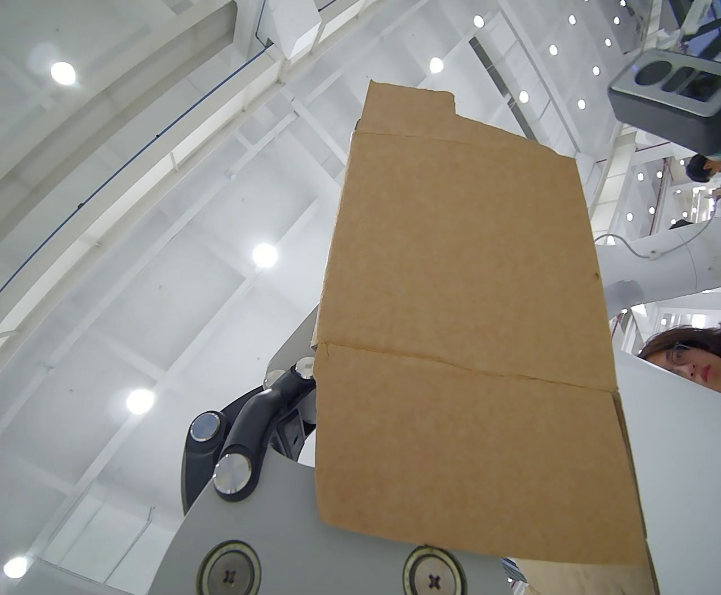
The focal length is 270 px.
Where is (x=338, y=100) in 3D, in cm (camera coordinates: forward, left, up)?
(377.4, 19.5, 274.6)

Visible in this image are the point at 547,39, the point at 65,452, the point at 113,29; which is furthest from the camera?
the point at 547,39

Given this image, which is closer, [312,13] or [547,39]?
[312,13]

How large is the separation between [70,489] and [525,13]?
10515 mm

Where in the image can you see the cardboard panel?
[462, 338]

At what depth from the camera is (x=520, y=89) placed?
190.39 inches

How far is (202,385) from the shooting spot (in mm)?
3521

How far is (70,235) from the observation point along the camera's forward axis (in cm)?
259.5

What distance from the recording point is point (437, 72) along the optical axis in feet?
14.10

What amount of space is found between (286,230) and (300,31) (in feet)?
7.39

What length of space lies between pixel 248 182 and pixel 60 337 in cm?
296.9

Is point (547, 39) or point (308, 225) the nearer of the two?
point (308, 225)

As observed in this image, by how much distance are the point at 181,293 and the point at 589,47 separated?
918.1 cm

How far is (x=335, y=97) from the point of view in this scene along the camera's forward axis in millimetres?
3754

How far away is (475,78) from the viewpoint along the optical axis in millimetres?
4555

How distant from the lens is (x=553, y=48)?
15.926 feet

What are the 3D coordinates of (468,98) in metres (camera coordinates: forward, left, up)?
(4.571, -2.047, 3.416)

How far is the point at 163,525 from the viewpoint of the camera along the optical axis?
3508 millimetres
